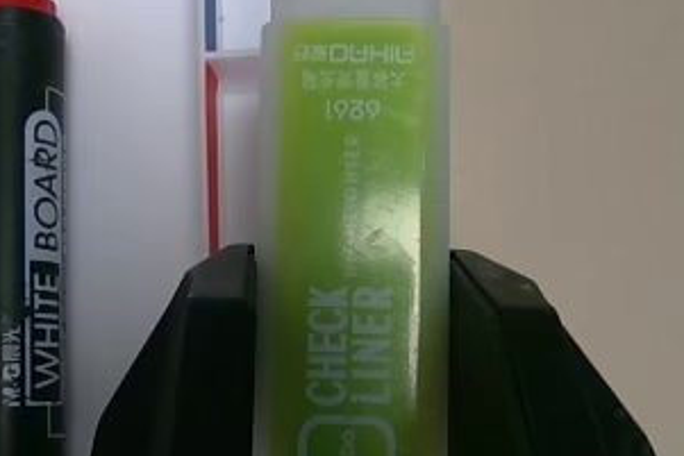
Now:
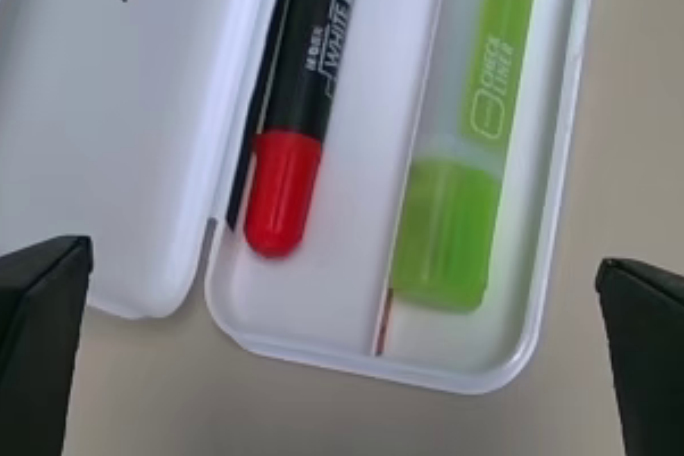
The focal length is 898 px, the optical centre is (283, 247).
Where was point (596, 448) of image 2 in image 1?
out of view
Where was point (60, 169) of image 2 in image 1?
out of view
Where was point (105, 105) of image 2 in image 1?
out of view
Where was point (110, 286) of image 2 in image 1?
out of view
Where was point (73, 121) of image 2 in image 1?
out of view
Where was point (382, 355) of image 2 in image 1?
out of view
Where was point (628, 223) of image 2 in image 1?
out of view
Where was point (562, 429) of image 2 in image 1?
out of view
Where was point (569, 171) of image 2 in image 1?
out of view
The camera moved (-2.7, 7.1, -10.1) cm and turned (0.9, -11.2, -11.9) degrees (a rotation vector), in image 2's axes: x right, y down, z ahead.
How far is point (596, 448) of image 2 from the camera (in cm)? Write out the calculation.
In image 1: out of view, so can't triangulate
Depth by eye ≈ 22.0 cm
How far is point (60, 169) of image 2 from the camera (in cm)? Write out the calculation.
In image 1: out of view, so can't triangulate
Depth by eye ≈ 20.5 cm
